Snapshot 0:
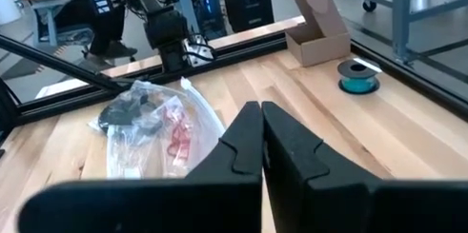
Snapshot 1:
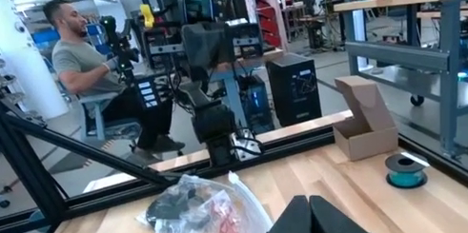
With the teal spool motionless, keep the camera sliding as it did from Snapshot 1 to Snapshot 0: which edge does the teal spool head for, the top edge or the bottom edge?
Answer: the top edge
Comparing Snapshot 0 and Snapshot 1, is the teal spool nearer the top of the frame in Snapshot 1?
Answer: no
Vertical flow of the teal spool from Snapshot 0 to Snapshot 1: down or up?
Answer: down
